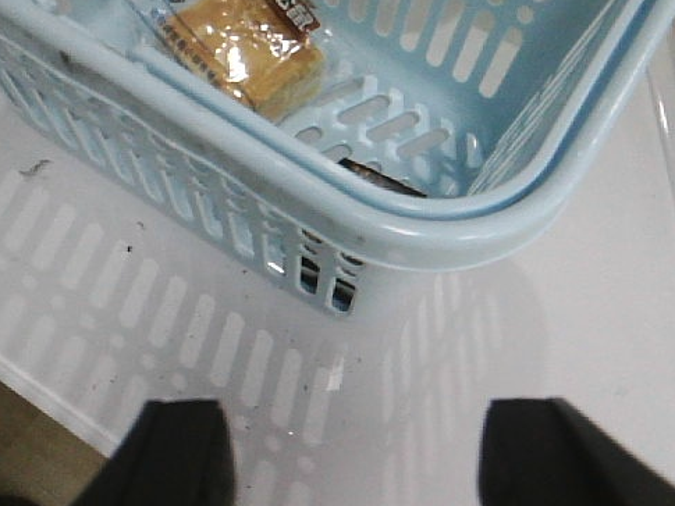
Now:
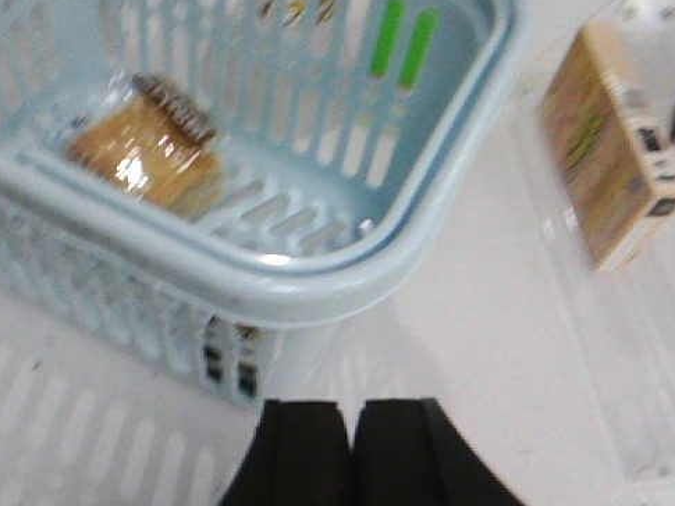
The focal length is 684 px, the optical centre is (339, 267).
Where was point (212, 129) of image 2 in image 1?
[316, 19]
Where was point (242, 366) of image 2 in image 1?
[339, 280]
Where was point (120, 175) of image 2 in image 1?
[217, 62]
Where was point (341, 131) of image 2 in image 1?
[457, 30]
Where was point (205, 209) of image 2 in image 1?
[302, 103]
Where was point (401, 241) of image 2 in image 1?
[550, 189]
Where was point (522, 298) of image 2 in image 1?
[633, 233]
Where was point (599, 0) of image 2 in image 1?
out of view
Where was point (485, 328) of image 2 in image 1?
[588, 262]
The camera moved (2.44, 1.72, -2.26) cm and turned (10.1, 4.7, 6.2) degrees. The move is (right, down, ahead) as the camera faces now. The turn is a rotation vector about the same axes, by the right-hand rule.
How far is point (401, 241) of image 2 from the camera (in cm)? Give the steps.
In image 1: (550, 189)
Lens distortion: small
Without the rotation = (550, 189) rotated by (-10.1, -4.7, -6.2) degrees = (486, 291)
Parallax in x = 486 - 401 = 85 px
Pixels from centre = 486 - 339 = 147 px
Depth = (focal length * move right - pixels from centre * move ahead) / parallax = (684 * 2.44 - 147 * (-2.26)) / 85 = (1668.96 - (-332.22)) / 85 = 2001.18 / 85 = 23.5 cm
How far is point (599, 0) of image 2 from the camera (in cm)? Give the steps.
In image 1: out of view, so can't triangulate
Depth by eye: about 67.2 cm
